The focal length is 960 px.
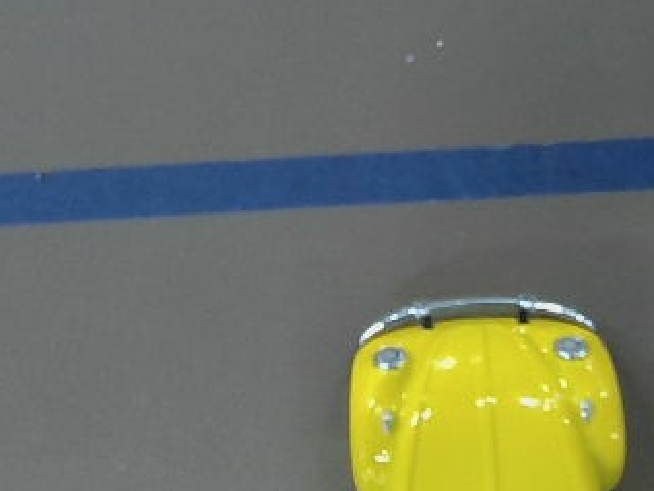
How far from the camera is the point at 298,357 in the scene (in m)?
0.19

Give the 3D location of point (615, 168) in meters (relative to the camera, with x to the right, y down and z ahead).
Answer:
(0.055, -0.015, 0.179)

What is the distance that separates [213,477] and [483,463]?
0.06 m

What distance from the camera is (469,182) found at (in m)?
0.18

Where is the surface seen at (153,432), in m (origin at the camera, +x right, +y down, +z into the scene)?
(-0.033, 0.035, 0.188)

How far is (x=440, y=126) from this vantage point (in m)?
0.18

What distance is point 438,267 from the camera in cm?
18.3

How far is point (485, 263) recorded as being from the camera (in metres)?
0.18

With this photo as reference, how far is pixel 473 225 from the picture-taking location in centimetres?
18.2

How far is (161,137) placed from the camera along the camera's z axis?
0.613ft

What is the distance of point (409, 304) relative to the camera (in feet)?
0.60

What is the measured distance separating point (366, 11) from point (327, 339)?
6.4 centimetres

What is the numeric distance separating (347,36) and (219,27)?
0.03m

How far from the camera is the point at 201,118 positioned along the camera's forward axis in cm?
18.6

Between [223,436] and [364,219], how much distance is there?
4.9 cm

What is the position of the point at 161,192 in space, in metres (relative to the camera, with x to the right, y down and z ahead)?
(-0.032, -0.010, 0.186)

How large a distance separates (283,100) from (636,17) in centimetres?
7.0

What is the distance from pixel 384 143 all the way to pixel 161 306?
0.05 m
